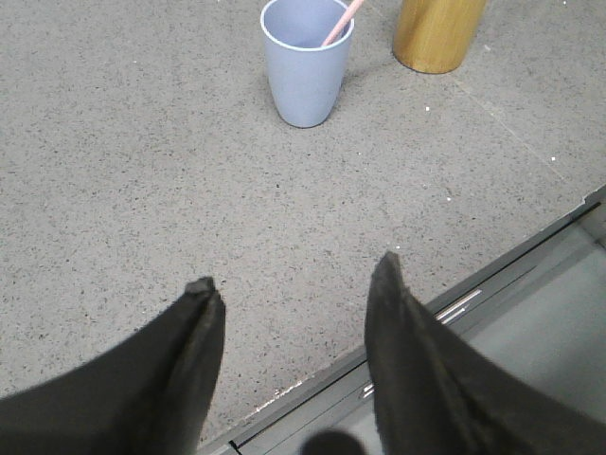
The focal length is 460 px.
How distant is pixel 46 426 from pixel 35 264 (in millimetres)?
369

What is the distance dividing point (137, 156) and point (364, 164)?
21.4 centimetres

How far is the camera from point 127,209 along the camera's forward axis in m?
0.408

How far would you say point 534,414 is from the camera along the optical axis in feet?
0.218

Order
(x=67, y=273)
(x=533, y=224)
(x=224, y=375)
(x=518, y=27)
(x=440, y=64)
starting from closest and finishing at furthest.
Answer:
(x=224, y=375)
(x=67, y=273)
(x=533, y=224)
(x=440, y=64)
(x=518, y=27)

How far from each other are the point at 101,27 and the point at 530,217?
1.643 ft

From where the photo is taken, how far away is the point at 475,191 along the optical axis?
16.72 inches

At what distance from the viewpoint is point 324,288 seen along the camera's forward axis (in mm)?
371

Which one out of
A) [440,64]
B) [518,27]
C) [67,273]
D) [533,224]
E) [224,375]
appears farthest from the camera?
[518,27]

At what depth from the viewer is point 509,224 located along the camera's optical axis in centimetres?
40.7

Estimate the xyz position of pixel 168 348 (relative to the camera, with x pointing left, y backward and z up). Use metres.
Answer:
(0.024, -0.082, -0.025)

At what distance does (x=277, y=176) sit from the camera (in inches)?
16.93

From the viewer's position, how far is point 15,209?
0.406 metres

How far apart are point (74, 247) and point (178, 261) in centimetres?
8.8

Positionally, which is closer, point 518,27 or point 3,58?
point 3,58

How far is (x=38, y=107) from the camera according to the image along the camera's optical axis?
472 millimetres

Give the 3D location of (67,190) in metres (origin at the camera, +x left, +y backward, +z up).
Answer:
(0.211, -0.418, 0.015)

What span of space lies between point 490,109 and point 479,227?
0.481 ft

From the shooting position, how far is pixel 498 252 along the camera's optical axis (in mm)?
392

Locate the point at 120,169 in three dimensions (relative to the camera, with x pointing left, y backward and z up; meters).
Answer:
(0.169, -0.432, 0.034)

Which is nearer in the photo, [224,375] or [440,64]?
[224,375]

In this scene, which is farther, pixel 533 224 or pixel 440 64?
pixel 440 64

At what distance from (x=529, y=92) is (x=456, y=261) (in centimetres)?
22.8
